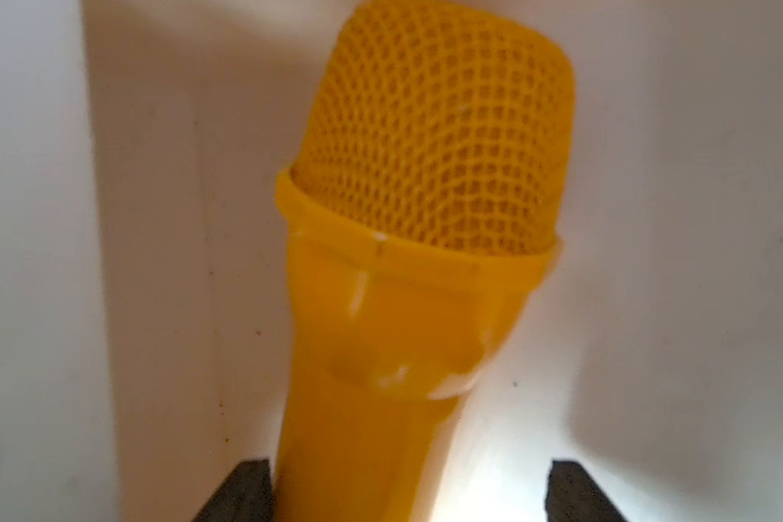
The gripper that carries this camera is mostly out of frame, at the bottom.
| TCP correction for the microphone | Left by 0 inches / up by 2 inches. |
